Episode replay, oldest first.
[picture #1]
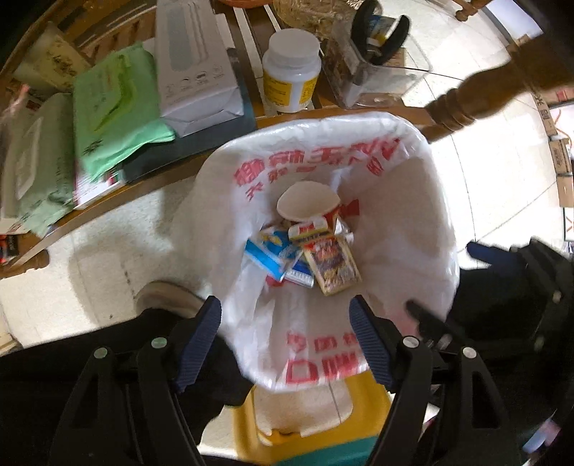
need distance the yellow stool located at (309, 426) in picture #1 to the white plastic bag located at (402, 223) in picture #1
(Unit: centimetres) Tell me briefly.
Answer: About 57.0 cm, straight-line.
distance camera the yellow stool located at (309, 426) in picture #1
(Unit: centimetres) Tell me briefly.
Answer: 43.9 cm from the camera.
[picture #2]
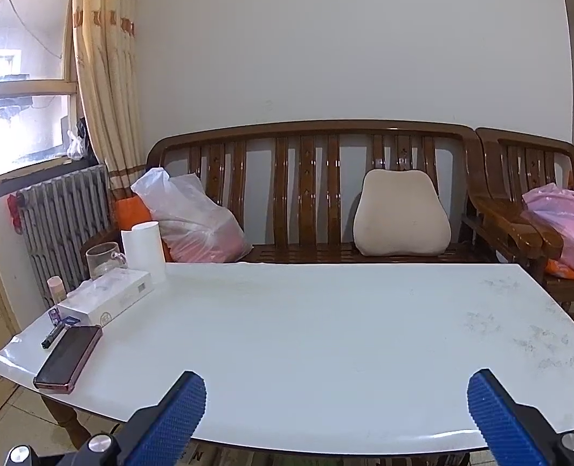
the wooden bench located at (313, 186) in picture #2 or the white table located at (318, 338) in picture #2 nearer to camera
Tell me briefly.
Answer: Closer: the white table
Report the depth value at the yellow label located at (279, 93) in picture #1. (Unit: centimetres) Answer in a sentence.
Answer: The camera is 16.2 cm from the yellow label located at (279, 93) in picture #1.
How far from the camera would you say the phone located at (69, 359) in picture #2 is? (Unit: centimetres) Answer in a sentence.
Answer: I'd say 41.7 cm.
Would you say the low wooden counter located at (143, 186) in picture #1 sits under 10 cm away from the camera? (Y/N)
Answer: N
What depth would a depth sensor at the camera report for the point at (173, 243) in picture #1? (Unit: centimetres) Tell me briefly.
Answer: Roughly 37.5 cm.
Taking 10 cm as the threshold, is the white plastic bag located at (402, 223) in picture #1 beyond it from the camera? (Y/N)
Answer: Y
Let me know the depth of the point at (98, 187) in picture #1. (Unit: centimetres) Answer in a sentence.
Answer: The point at (98, 187) in picture #1 sits about 17.2 cm away.
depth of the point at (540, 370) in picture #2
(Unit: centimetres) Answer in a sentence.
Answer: It's about 31.5 cm away.
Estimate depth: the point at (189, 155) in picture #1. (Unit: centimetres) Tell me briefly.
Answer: 18.5 cm.
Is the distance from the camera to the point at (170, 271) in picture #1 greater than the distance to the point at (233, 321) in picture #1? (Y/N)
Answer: Y
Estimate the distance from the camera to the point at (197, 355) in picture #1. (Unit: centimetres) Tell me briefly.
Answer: About 7.9 cm.
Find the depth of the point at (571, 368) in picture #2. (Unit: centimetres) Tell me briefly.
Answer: 29.9 cm.
